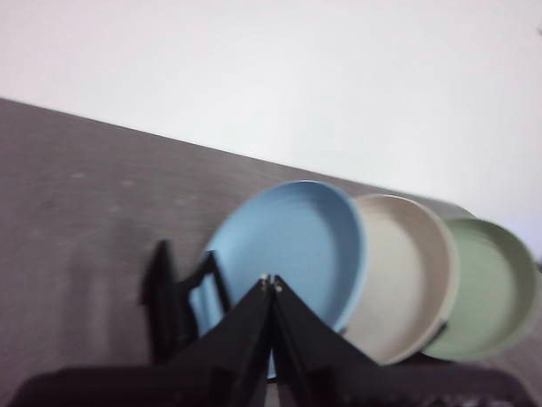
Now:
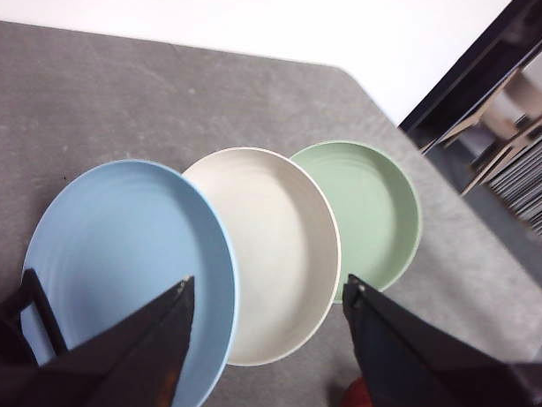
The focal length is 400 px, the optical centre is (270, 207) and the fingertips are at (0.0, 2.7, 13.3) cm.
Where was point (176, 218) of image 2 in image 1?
[323, 234]
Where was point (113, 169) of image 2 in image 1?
[284, 189]
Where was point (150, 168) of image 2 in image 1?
[313, 187]
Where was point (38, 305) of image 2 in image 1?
[216, 277]
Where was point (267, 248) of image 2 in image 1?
[388, 281]
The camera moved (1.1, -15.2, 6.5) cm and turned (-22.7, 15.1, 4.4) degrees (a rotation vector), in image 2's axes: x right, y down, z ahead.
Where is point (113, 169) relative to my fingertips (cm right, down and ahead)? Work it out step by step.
Same point in image 1: (284, 189)
Lens distortion: small
With the camera's turn undone = (284, 189) rotated by (22.7, -15.1, -4.4) degrees = (163, 17)
Shift in y = 17 - 169 = -152 px
Pixels from centre = 17 - 207 = -190 px
Depth = (focal length * move down - pixels from centre * move ahead) / shift = (400 * (-15.2) - (-190) * 6.5) / (-152) = (-6080 - (-1235)) / (-152) = -4845 / (-152) = 31.9 cm
Right of the camera = (x - centre x) * depth / focal length = (113 - 270) * 31.9 / 400 = -12.5 cm
Down from the camera = (y - centre y) * depth / focal length = (169 - 207) * 31.9 / 400 = -3.0 cm
From the fingertips = (right, down, depth) - fingertips = (-12.5, -3.0, 31.9) - (0.0, 2.7, 13.3) = (-12.5, -5.7, 18.6) cm
Between the fingers? no
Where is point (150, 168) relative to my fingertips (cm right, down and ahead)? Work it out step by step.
Same point in image 1: (313, 187)
Lens distortion: small
With the camera's turn undone = (313, 187) rotated by (22.7, -15.1, -4.4) degrees = (196, 15)
Shift in y = 15 - 168 = -153 px
Pixels from centre = 15 - 207 = -192 px
Depth = (focal length * move down - pixels from centre * move ahead) / shift = (400 * (-15.2) - (-192) * 6.5) / (-153) = (-6080 - (-1248)) / (-153) = -4832 / (-153) = 31.6 cm
Right of the camera = (x - centre x) * depth / focal length = (150 - 270) * 31.6 / 400 = -9.5 cm
Down from the camera = (y - centre y) * depth / focal length = (168 - 207) * 31.6 / 400 = -3.1 cm
From the fingertips = (right, down, depth) - fingertips = (-9.5, -3.1, 31.6) - (0.0, 2.7, 13.3) = (-9.5, -5.8, 18.3) cm
Between the fingers? no
